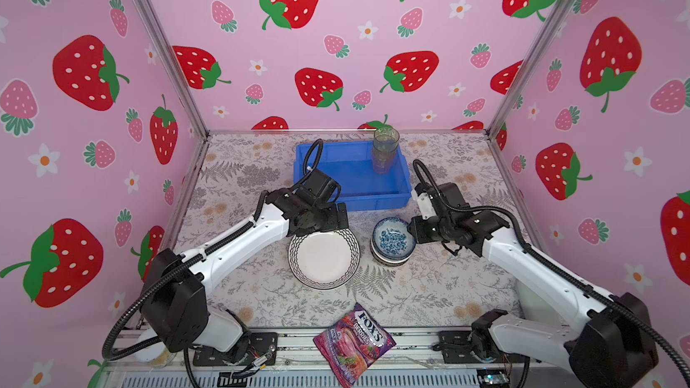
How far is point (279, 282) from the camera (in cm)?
86.6
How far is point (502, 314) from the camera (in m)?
0.67
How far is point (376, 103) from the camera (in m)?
1.17
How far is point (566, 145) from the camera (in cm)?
87.2
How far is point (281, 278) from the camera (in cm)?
87.5
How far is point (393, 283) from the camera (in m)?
0.86
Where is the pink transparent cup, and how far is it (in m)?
(382, 164), 1.055 m
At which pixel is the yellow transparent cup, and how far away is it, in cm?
(382, 164), 105.5 cm
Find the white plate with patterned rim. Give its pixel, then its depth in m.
(319, 259), 0.880 m
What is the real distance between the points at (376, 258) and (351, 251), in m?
0.08
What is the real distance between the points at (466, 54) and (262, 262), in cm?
93.9
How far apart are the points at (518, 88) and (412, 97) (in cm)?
36.7
